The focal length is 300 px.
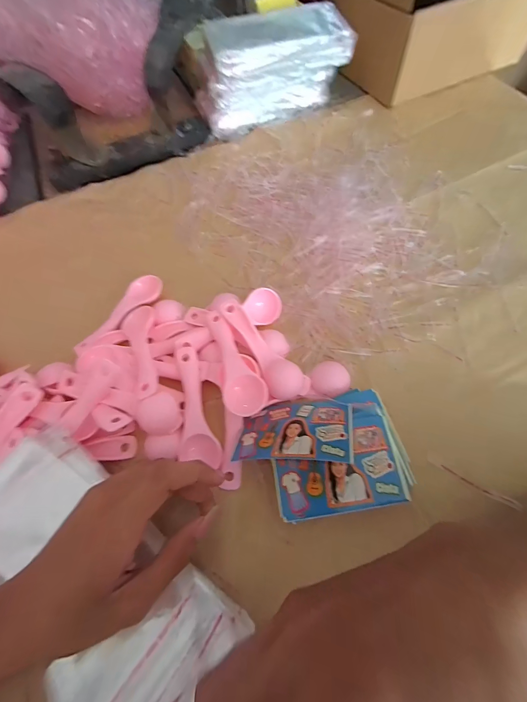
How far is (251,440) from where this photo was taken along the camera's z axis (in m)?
0.241

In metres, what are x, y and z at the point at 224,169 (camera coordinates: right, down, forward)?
(-0.055, -0.257, 0.429)

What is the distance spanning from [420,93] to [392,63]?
7.8 centimetres

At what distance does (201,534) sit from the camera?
200 mm

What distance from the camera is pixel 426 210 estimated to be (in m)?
0.356

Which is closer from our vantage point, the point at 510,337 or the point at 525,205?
the point at 510,337

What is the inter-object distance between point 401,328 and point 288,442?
0.163 meters

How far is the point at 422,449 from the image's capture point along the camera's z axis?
252 mm

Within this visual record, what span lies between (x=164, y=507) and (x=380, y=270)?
307 mm

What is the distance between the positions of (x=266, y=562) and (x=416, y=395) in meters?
0.182

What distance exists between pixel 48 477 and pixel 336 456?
21.8 cm

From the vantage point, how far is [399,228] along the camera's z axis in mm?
346

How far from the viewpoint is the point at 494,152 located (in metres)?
0.394

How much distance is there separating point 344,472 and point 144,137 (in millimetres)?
532

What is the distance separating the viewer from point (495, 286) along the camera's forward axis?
30.8 cm

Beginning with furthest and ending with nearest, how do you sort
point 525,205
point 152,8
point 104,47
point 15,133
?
point 15,133 → point 152,8 → point 104,47 → point 525,205

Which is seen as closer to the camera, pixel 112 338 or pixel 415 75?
pixel 112 338

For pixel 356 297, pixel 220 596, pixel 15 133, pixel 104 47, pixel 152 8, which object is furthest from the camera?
pixel 15 133

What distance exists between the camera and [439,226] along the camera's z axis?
1.144 feet

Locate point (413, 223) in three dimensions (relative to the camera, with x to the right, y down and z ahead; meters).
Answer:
(0.173, -0.146, 0.350)

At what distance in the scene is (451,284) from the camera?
31.3cm

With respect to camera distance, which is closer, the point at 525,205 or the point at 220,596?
the point at 220,596

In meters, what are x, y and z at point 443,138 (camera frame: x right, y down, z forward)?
(0.253, -0.299, 0.427)
